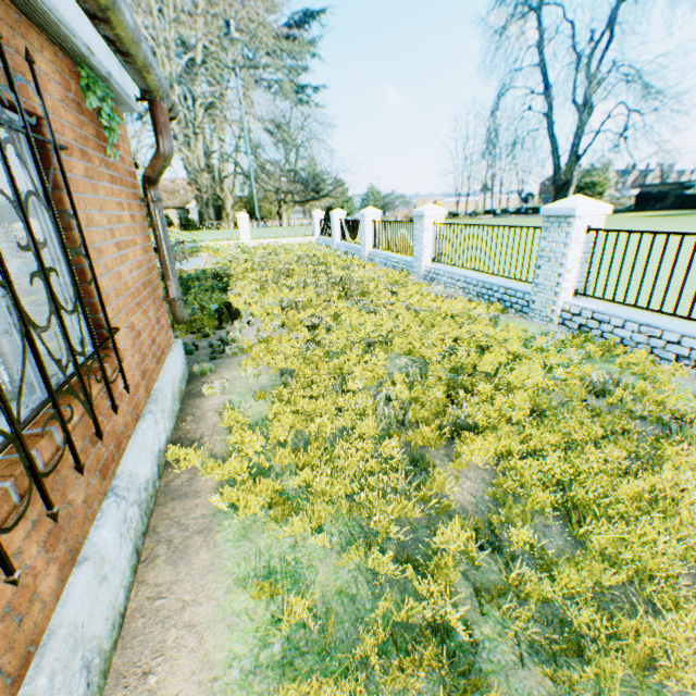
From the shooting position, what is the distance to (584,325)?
6.62 meters

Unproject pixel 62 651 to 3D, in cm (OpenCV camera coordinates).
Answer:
(-133, 142, 162)

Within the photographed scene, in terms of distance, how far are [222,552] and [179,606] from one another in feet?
1.36

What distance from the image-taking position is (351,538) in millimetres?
2762

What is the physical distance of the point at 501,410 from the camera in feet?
14.1

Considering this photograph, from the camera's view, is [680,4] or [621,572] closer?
[621,572]

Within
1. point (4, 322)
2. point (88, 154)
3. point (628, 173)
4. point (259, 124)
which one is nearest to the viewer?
point (4, 322)

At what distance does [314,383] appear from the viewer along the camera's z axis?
16.0 feet

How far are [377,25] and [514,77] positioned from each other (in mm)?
24382

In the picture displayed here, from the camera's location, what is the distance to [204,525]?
2.92m

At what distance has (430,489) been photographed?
3215mm

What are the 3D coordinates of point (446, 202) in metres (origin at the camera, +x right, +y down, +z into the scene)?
(19.89, -29.33, 70.31)

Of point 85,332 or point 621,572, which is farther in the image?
point 85,332

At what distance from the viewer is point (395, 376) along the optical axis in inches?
197

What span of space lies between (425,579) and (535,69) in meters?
75.7

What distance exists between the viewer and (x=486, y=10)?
53.7 m

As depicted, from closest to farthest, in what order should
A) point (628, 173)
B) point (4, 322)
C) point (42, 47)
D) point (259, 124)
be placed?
point (4, 322)
point (42, 47)
point (628, 173)
point (259, 124)

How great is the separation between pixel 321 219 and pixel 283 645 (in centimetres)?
2661

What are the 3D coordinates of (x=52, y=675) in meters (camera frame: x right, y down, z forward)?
(-1.30, 1.45, 1.54)

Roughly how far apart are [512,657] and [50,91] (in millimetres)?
4936

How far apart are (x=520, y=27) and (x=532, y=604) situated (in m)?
76.4

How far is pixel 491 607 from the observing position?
2.26 metres

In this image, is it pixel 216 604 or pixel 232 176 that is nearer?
pixel 216 604
